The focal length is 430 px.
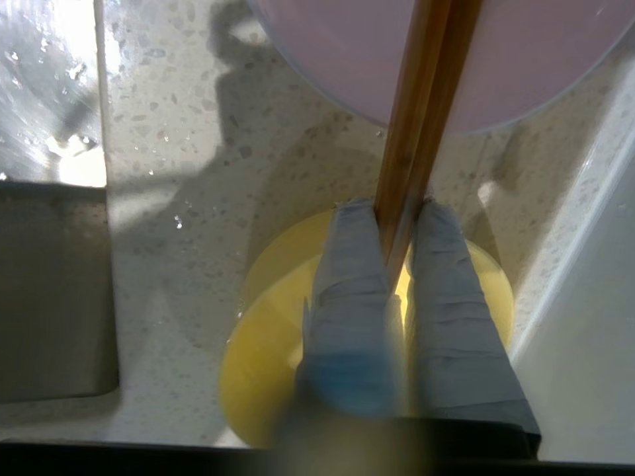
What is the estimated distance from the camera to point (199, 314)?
0.668ft

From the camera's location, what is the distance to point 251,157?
0.547 ft

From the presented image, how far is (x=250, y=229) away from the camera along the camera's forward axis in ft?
0.602

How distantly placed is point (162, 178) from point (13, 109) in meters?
0.243

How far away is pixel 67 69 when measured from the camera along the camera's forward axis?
1.054ft

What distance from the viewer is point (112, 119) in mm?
146

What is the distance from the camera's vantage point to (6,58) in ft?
1.022

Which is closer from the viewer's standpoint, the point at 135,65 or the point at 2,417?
the point at 135,65

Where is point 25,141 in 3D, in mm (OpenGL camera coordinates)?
(-219, 73, -338)

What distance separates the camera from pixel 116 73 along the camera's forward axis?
0.454 feet

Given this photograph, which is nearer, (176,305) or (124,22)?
(124,22)

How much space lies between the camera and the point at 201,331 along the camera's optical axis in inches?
8.26

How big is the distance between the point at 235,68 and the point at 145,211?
0.210ft

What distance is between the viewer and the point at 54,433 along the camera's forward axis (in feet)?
0.757

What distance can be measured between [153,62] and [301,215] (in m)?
0.078

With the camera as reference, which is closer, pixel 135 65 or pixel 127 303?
pixel 135 65

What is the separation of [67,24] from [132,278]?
8.91 inches

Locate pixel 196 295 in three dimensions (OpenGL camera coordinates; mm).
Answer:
(-54, -26, -198)

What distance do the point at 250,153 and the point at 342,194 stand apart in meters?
0.042

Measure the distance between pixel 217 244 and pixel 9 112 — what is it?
0.817 ft

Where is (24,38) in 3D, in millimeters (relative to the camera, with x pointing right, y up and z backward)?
(-201, 137, -308)
